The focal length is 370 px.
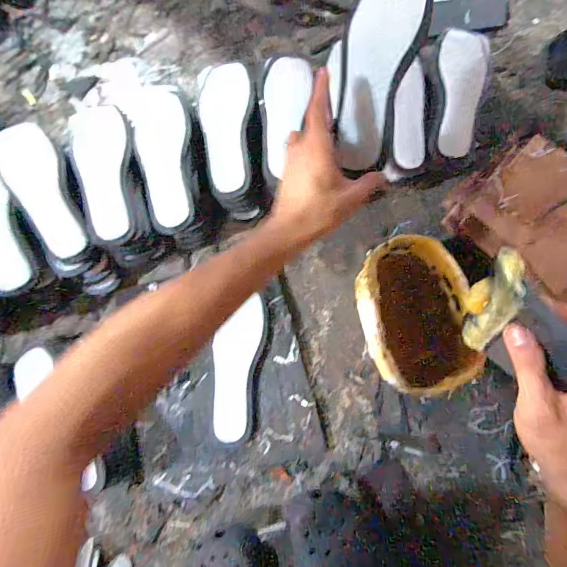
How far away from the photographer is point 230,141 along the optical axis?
55.1 centimetres

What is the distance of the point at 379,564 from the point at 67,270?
0.600m

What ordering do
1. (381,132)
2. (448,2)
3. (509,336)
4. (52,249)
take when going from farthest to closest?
1. (448,2)
2. (52,249)
3. (381,132)
4. (509,336)

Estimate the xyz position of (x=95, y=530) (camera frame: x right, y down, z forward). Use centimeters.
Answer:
(-26.9, 35.4, 55.2)

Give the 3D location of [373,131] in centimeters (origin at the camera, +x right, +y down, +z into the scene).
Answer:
(9.4, -15.9, 37.4)

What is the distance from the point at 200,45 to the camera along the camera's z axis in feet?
2.368

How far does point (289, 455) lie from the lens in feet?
1.825

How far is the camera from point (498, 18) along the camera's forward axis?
2.280 ft

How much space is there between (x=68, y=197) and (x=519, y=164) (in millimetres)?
678

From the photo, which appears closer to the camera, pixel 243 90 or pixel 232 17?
pixel 243 90

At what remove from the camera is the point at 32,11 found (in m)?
0.737

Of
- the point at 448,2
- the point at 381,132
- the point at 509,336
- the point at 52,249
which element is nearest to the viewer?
the point at 509,336

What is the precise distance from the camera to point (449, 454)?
0.531 metres

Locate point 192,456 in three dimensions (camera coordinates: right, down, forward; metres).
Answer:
(-0.135, 0.259, 0.567)

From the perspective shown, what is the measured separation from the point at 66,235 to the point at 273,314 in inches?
12.97

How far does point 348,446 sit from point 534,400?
0.346 metres

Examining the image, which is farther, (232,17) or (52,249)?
(232,17)

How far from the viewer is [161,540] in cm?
55.4

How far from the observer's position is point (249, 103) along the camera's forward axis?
0.557 m

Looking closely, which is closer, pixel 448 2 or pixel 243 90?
pixel 243 90

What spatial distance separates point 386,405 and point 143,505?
1.287ft

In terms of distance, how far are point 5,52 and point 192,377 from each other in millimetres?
749

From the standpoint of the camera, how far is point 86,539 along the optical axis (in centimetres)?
54.3
